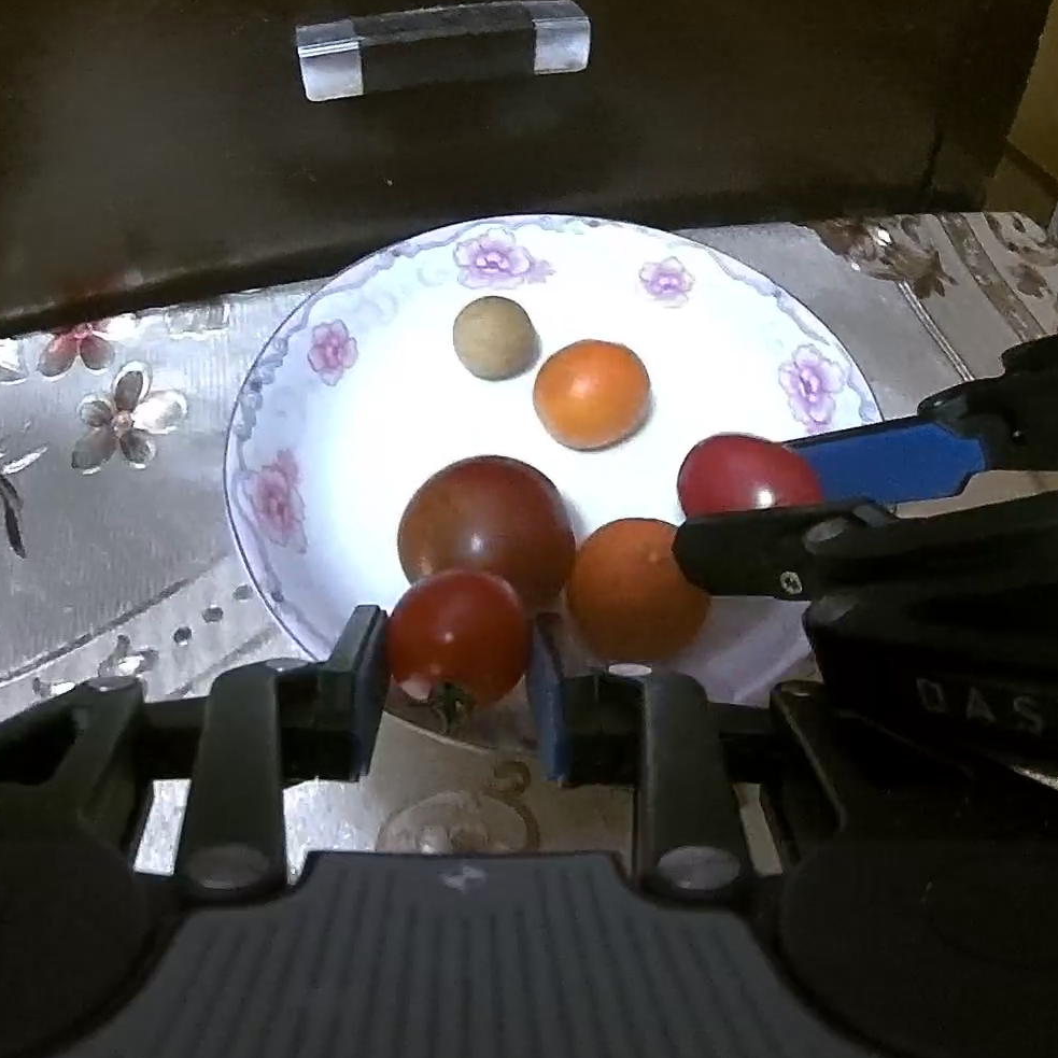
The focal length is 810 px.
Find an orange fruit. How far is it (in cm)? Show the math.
Location: (594, 388)
Endpoints: (533, 395), (649, 395)
Apparent span = 649 - 533 = 116 px
Actual span ~ 3.3 cm
Depth = focal length * actual span / apparent span = 810 * 3.3 / 116 = 23.0 cm
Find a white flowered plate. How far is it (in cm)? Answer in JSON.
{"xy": [355, 401], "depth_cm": 24.0}
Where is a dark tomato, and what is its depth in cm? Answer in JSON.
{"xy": [725, 469], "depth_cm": 16.9}
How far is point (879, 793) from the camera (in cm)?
6.6
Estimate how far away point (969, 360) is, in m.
0.259
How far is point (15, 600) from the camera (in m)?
0.210
